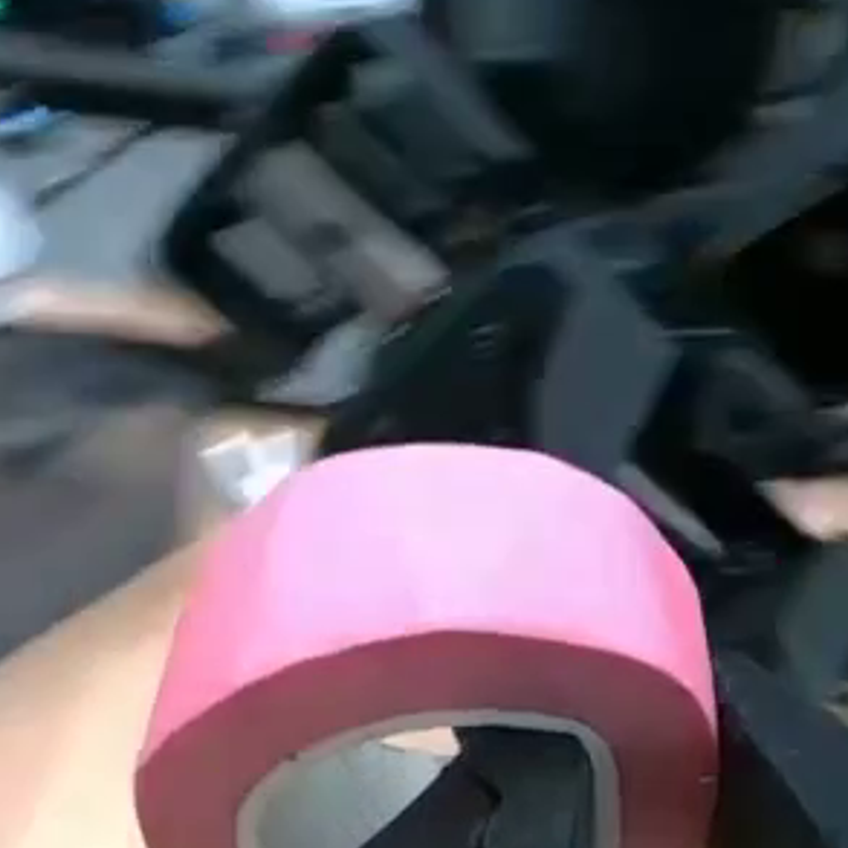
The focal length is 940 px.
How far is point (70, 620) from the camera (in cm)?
46.5
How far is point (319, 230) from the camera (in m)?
0.157
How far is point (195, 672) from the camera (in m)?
0.084
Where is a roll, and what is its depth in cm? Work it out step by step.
Location: (444, 588)
Edge pixels: (175, 642), (714, 717)
Size in the image = √((714 − 175)² + (717 − 642)²) = 544 px
Physical size ≈ 5.1 cm
Depth = focal length × physical size / size in the image = 940 × 5.1 / 544 = 8.8 cm
